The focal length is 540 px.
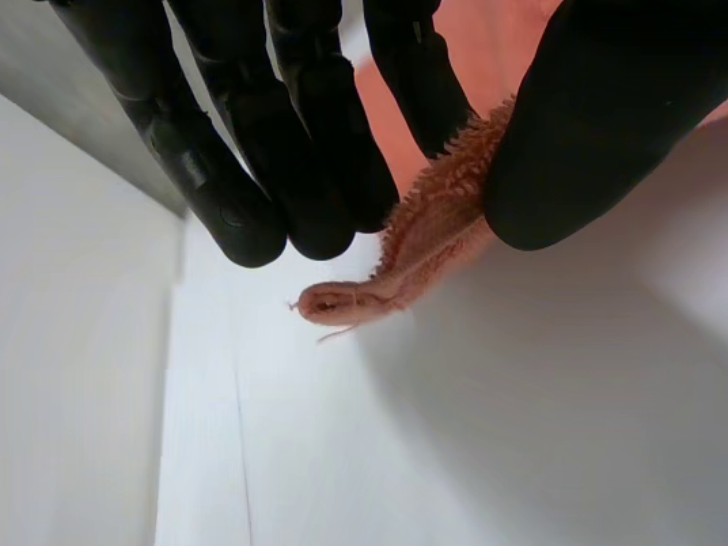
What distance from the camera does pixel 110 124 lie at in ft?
1.95

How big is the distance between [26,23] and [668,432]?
0.62 m

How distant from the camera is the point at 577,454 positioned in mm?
153

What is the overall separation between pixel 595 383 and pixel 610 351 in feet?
0.04

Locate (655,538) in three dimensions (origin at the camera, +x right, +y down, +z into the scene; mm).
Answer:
(73, 67, 131)

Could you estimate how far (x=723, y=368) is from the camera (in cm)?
13.7

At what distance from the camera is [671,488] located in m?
0.13

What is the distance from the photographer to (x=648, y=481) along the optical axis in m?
0.14

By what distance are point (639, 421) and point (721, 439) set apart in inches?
0.78

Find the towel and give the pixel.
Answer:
[421,235]

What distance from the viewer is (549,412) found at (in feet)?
0.54

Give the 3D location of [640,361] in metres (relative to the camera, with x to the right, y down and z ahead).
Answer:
(0.080, 0.026, 0.151)

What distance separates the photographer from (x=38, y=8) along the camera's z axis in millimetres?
514

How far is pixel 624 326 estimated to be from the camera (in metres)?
0.16
